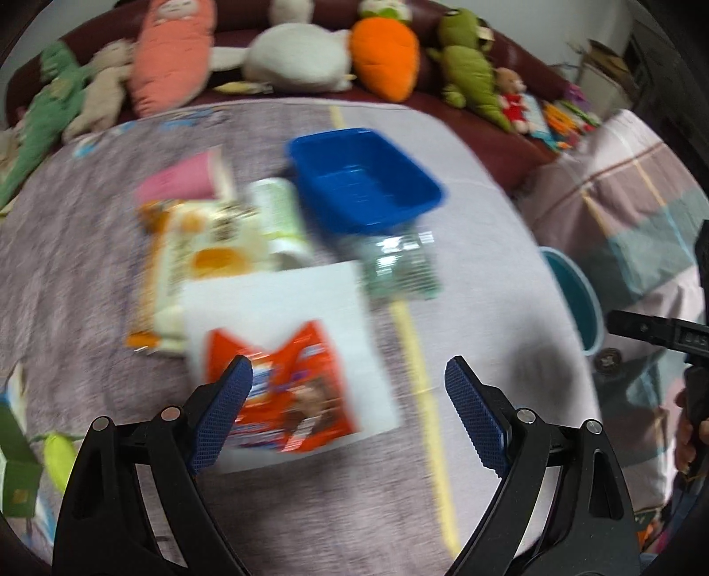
the glossy orange snack wrapper seen at [301, 398] camera range - 14.3 cm
camera depth of the blue plastic tray seen at [367, 177] - 32.2 cm
extra camera distance pixel [574, 258] compared to pixel [313, 462] - 31.0 cm
closer one (the white paper sheet seen at [275, 301], pixel [414, 156]) - the white paper sheet seen at [275, 301]
nearer of pixel [370, 293] and pixel [157, 278] - pixel [157, 278]
